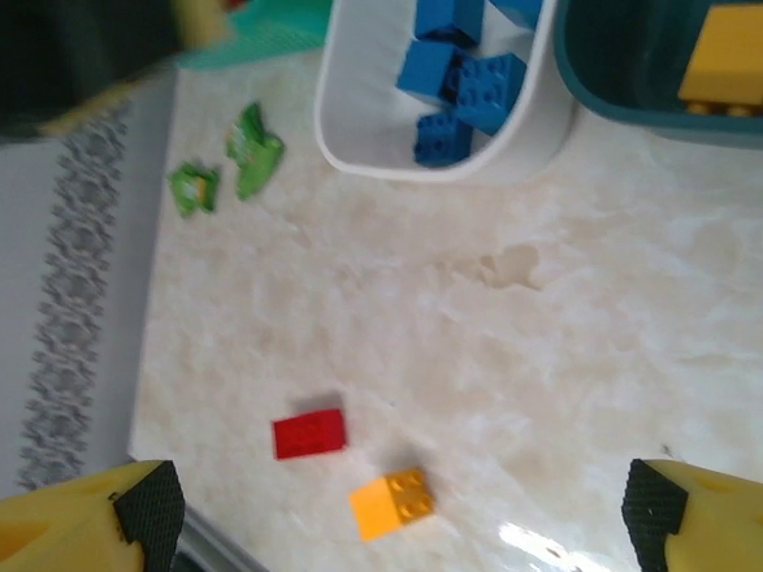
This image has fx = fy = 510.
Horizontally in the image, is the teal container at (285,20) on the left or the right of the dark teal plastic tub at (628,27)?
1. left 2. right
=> 1
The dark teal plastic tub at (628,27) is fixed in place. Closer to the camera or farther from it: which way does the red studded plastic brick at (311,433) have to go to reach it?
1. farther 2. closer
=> 2
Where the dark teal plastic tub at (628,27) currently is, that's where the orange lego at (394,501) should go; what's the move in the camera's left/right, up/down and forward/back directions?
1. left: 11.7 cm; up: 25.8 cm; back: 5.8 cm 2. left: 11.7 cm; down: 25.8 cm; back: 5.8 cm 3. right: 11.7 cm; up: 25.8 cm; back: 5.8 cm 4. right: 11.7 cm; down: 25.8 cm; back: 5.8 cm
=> 3
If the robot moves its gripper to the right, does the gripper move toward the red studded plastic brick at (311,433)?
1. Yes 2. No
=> 2
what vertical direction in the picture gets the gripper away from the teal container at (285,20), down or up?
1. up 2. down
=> 2
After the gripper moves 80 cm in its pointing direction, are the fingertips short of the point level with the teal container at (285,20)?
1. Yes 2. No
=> 2
